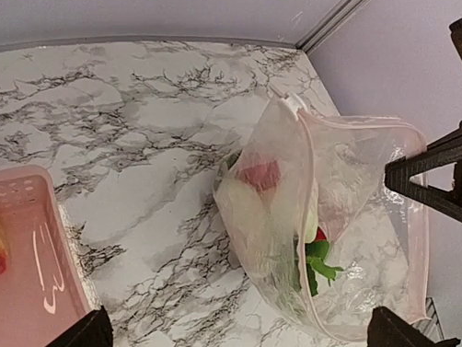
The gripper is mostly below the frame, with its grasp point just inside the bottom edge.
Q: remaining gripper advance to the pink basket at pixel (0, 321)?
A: 8.1 centimeters
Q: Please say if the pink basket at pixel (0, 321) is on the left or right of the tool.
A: left
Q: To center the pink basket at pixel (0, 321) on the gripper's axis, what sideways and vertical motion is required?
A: left: 24.5 centimeters; down: 15.3 centimeters
